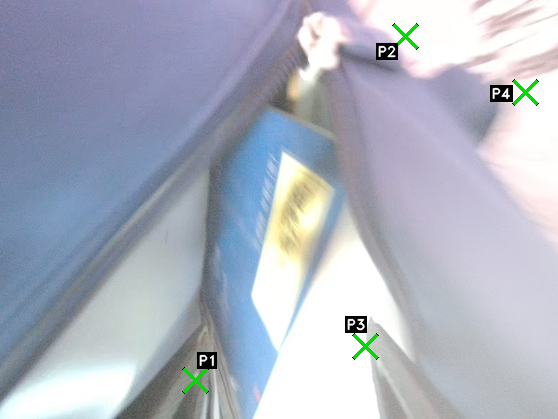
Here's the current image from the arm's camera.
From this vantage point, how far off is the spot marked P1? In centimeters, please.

8.2

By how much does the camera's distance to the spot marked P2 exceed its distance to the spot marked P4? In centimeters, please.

3.1

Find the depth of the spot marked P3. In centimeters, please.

9.7

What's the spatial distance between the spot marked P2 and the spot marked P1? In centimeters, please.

18.7

